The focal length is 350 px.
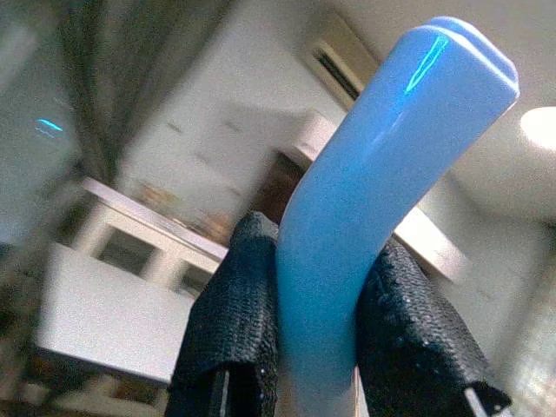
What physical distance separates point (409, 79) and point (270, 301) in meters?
0.048

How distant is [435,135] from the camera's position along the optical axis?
0.067 metres

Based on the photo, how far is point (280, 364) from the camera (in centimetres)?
7.6

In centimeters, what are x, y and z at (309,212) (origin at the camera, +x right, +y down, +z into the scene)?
(0.6, 0.1, 7.1)

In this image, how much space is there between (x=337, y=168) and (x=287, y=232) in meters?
0.017

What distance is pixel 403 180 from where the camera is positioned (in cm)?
6.7

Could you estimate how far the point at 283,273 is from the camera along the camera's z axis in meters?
0.073

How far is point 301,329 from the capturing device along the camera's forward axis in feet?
0.239

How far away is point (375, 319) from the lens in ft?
0.202

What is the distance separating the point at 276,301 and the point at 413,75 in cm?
5.1

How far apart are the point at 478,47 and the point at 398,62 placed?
0.015 metres

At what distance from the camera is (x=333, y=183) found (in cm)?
6.9

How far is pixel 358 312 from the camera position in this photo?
7.0cm

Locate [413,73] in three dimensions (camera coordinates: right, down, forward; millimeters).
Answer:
(25, -25, 65)

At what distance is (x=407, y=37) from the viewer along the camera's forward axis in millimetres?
69

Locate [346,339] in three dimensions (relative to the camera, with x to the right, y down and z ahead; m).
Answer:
(0.014, 0.027, 0.073)

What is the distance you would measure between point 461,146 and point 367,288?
34mm
